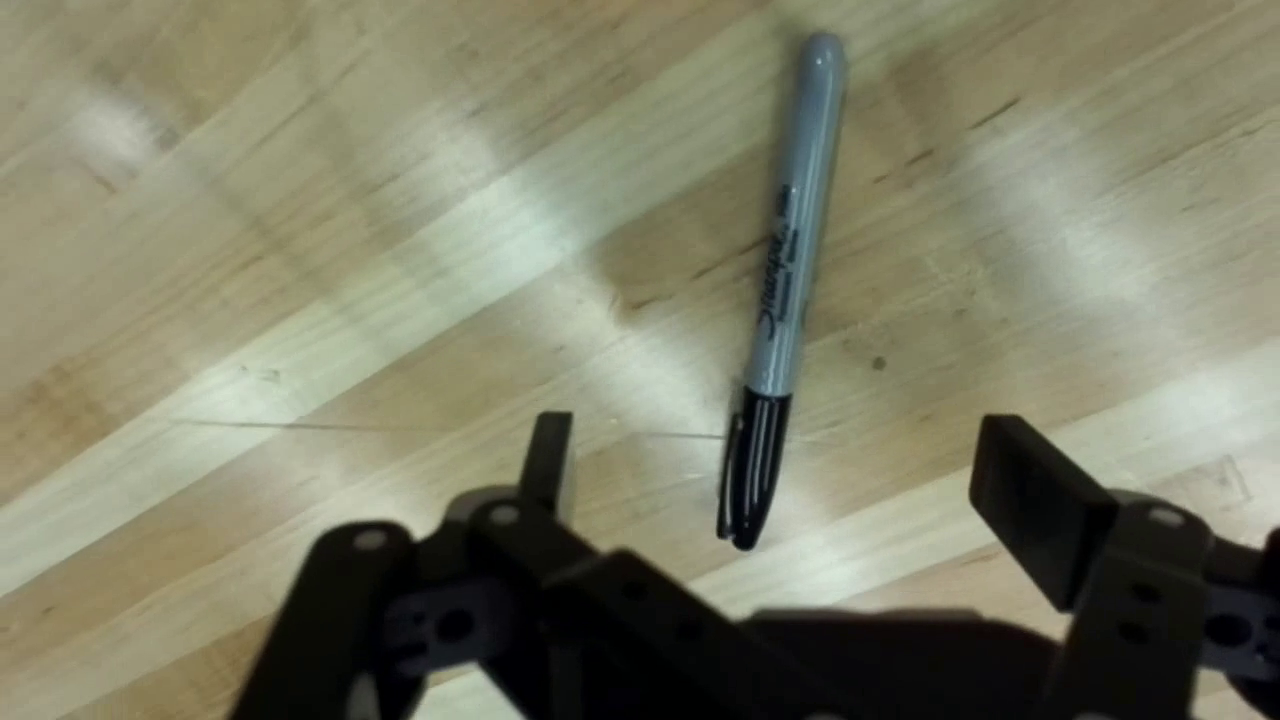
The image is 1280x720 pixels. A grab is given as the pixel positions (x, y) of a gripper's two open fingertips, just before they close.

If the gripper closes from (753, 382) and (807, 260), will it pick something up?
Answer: No

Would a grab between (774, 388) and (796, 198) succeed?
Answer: No

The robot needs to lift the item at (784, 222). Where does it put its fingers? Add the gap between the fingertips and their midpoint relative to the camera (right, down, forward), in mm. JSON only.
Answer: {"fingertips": [[711, 314], [849, 332]], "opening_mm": 34, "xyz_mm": [35, -9, 183]}

